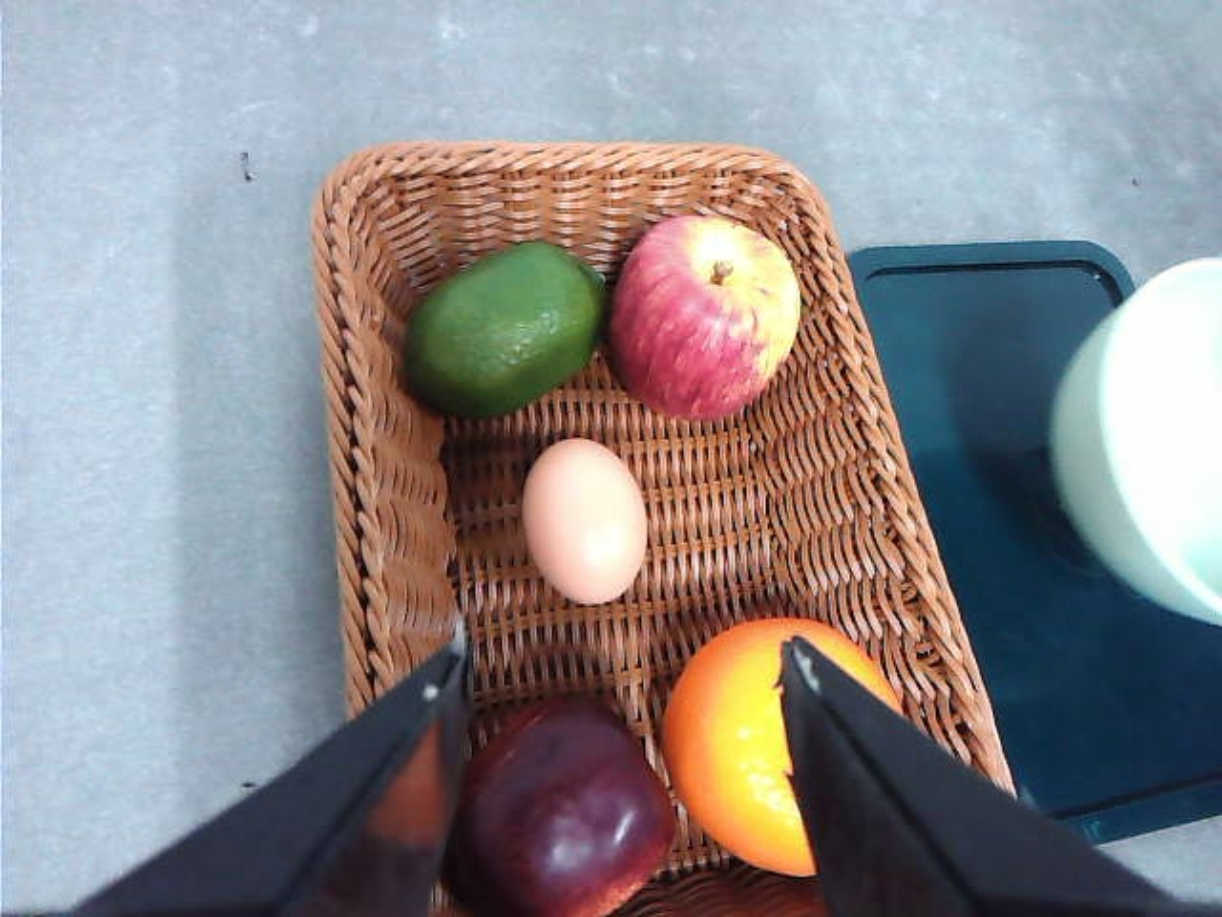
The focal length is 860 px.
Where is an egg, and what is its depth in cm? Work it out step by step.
Pixel: (585, 516)
Edges: (585, 440), (585, 604)
Size in the image = 604 - 440 = 164 px
Real size ~ 5.9 cm
Distance = focal length * real size / size in the image = 860 * 5.9 / 164 = 30.9 cm
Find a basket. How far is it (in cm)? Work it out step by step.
Pixel: (375, 459)
Edges: (333, 465), (907, 465)
Size in the image = 907 - 333 = 574 px
Real size ~ 19.8 cm
Distance = focal length * real size / size in the image = 860 * 19.8 / 574 = 29.7 cm
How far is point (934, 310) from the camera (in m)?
0.42
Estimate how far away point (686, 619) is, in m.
0.33
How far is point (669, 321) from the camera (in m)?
0.30
